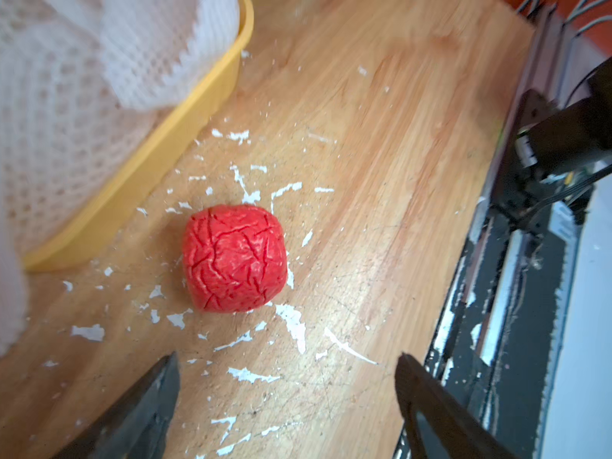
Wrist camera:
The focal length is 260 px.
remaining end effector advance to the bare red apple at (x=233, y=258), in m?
0.052m
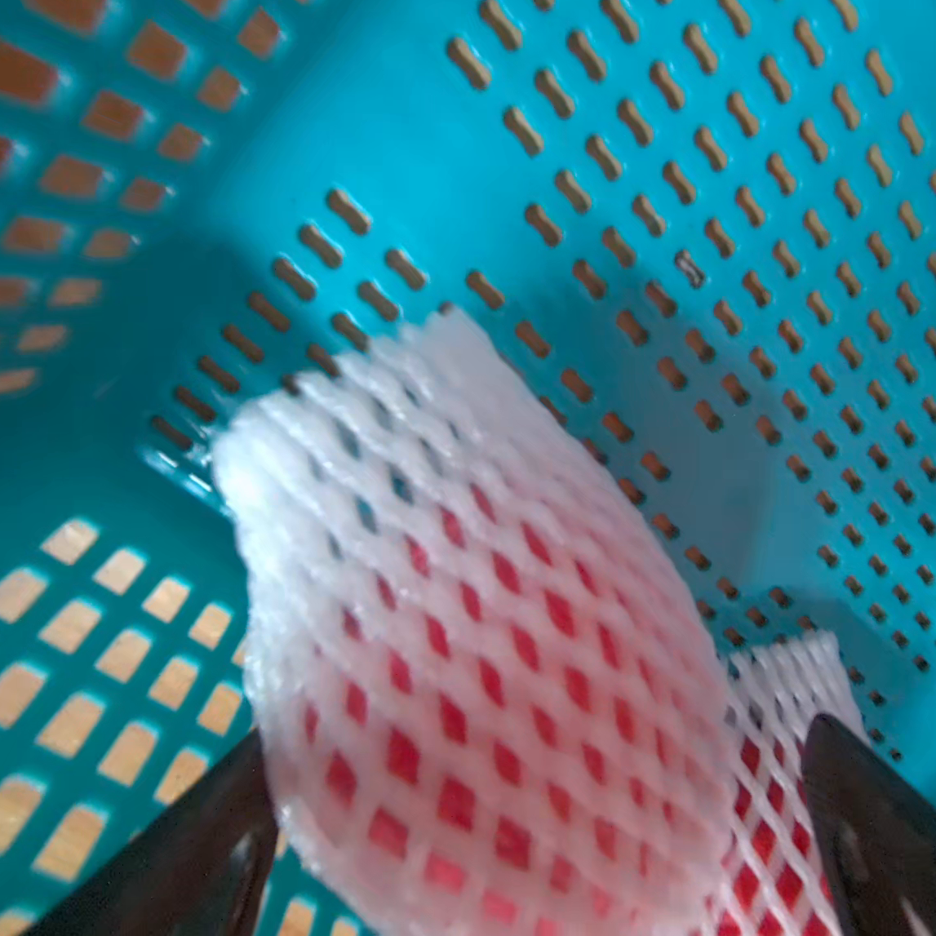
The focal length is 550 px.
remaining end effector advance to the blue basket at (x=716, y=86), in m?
0.073m
